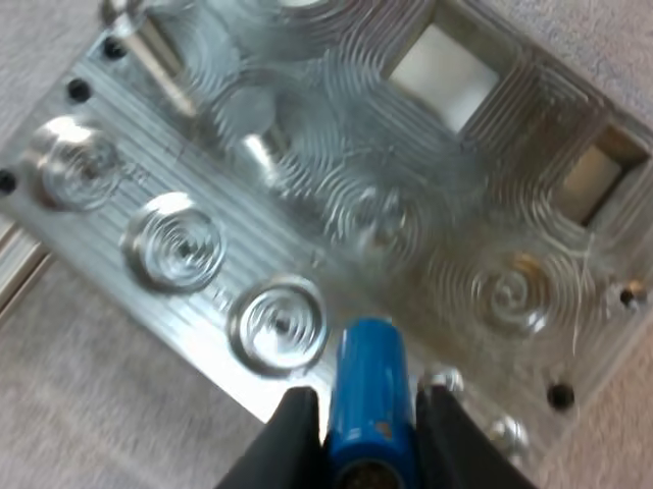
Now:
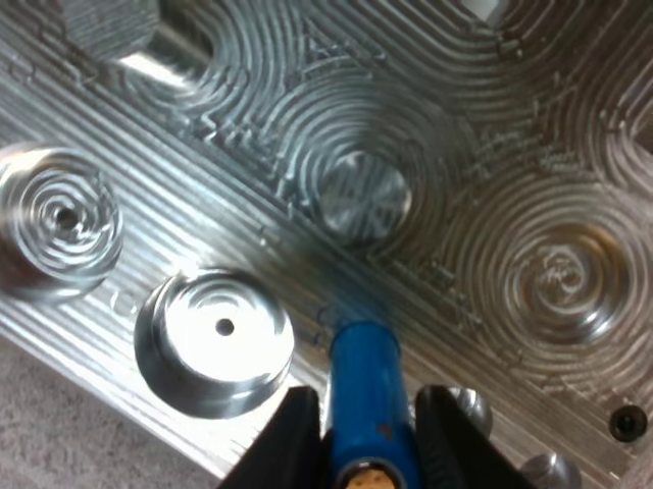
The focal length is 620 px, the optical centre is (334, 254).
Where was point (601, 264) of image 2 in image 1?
[535, 282]
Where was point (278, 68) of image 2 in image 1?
[328, 155]
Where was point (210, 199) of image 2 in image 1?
[281, 234]
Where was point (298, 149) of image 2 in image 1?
[337, 203]
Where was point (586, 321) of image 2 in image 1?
[527, 321]
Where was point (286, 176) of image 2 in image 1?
[329, 221]
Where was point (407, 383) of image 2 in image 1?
[406, 361]
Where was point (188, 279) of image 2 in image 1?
[263, 285]
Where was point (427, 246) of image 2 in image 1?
[419, 267]
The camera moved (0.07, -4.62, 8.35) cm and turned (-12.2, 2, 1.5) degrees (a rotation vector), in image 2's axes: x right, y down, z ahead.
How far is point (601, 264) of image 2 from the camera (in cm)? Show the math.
Match in image 1: (535, 282)
Lens distortion: small
Without the rotation = (535, 282) rotated by (12.2, -2, -1.5) degrees = (513, 144)
Shift in y = 144 - 264 = -120 px
Pixels from centre = 144 - 254 = -110 px
Depth = (focal length * move down - pixels from centre * move ahead) / shift = (620 * (-4.62) - (-110) * 8.35) / (-120) = (-2864.4 - (-918.5)) / (-120) = -1945.9 / (-120) = 16.2 cm
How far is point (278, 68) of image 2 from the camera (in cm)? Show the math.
Match in image 1: (328, 155)
Lens distortion: small
Without the rotation = (328, 155) rotated by (12.2, -2, -1.5) degrees = (301, 13)
Shift in y = 13 - 68 = -55 px
Pixels from centre = 13 - 254 = -241 px
Depth = (focal length * move down - pixels from centre * move ahead) / shift = (620 * (-4.62) - (-241) * 8.35) / (-55) = (-2864.4 - (-2012.35)) / (-55) = -852.05 / (-55) = 15.5 cm
